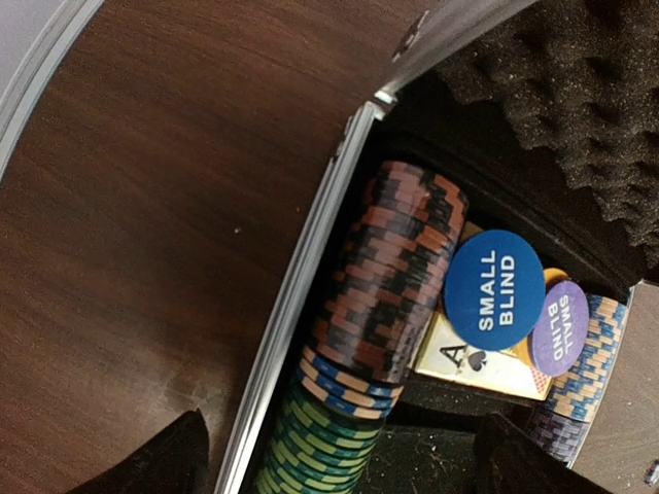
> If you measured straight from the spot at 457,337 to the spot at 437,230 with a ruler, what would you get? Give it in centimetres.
5.1
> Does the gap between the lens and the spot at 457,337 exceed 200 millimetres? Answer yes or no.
no
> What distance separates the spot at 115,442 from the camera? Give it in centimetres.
11.9
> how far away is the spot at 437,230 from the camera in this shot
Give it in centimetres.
10.8
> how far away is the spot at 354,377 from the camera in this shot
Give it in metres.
0.104
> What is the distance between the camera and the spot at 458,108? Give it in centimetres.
11.2
